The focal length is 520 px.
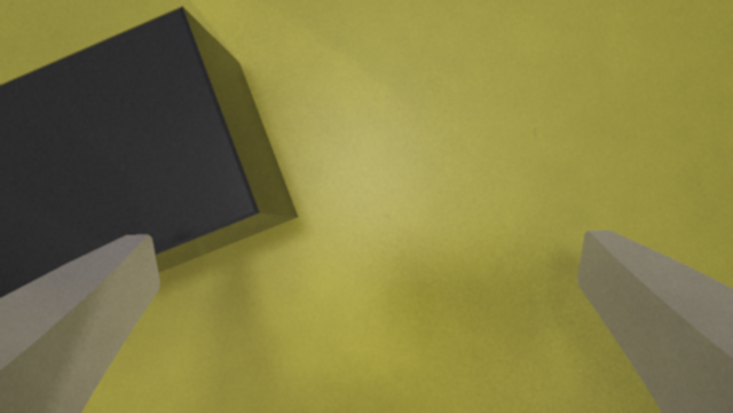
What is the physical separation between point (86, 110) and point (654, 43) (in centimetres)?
16.0

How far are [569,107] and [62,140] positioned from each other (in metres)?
0.140

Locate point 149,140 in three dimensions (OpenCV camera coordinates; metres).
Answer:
(-0.051, -0.016, 0.122)

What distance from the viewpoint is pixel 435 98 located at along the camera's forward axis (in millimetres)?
161

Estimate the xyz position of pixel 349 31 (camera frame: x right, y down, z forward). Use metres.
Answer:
(-0.005, -0.055, 0.164)

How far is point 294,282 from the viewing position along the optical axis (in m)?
0.162

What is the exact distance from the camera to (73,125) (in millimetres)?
124

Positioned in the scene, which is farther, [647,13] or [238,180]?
[647,13]

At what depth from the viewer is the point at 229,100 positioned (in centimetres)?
13.3

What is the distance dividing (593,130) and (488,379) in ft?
0.268

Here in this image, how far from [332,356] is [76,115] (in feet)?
0.319

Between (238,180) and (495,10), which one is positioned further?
(495,10)

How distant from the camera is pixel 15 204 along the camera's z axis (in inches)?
4.88

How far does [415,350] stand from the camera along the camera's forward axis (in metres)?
0.158

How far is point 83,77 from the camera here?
0.124 metres

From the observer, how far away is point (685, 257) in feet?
0.502
